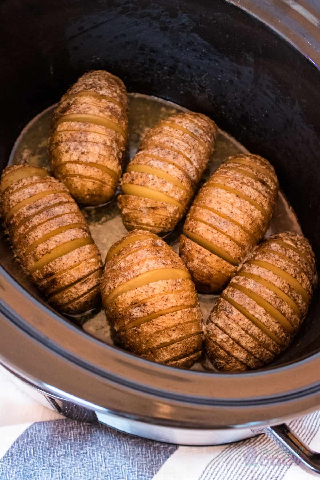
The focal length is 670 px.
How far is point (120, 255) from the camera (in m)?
0.453
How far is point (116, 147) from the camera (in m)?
0.503
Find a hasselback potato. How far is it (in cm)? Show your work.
Pixel: (262, 304)
Opposite edges: (221, 369), (303, 237)
Span in the image = √((303 - 221)² + (369 - 237)²) = 155 px
Real span ≈ 10.5 cm
Depth = focal length · real span / span in the image = 670 · 10.5 / 155 = 45.4 cm
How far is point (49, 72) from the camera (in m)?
0.544
